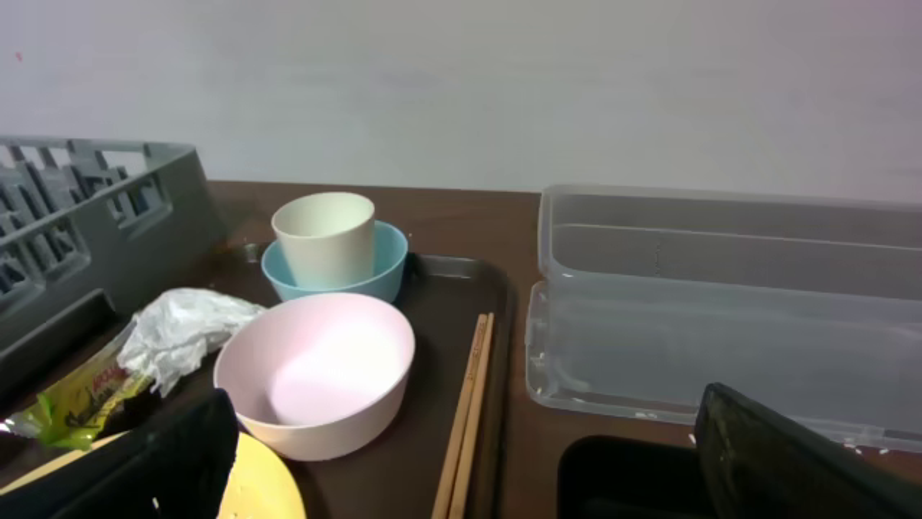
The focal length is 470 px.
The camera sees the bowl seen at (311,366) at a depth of 33.1 centimetres.
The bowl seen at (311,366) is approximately 11.6 centimetres in width.
